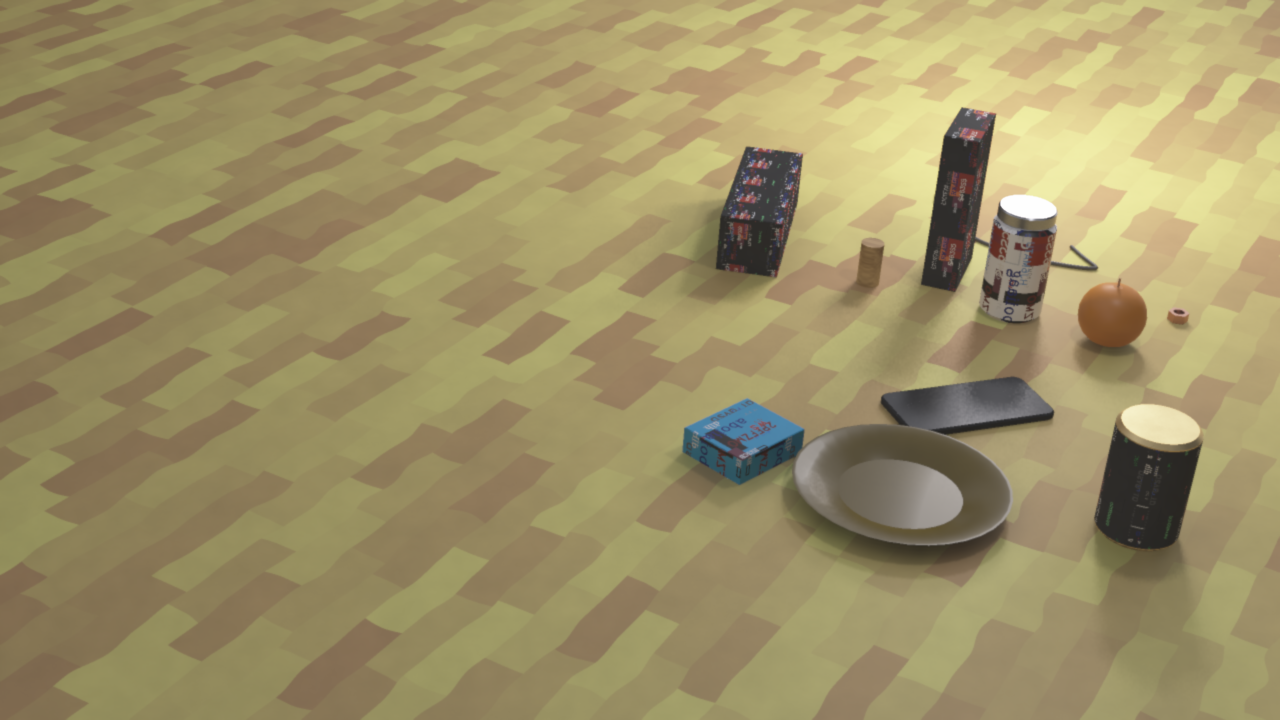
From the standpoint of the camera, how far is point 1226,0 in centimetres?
301.1

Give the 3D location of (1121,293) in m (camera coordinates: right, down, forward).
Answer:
(0.500, -0.069, 1.860)

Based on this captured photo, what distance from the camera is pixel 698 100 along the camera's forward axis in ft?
8.04

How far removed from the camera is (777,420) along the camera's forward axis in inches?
65.52

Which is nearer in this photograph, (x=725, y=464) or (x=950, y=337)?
(x=725, y=464)

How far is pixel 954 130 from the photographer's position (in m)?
1.92

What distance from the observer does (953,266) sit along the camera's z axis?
6.463ft

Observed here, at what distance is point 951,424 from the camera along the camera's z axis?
1.72 metres

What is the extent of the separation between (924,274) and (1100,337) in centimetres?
21.6

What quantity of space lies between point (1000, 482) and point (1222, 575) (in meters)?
0.21

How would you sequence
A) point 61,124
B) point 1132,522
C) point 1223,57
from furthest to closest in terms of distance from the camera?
point 1223,57 > point 61,124 > point 1132,522

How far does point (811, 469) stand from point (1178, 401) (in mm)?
428

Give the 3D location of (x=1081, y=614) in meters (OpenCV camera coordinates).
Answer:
(0.364, 0.210, 1.475)

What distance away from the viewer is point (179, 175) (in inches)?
83.87

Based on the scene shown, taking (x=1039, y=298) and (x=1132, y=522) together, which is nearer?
(x=1132, y=522)

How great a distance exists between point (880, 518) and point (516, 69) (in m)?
1.15

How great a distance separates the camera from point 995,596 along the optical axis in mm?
1490

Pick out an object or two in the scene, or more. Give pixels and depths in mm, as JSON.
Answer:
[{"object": "plate", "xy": [902, 484], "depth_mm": 1625}]
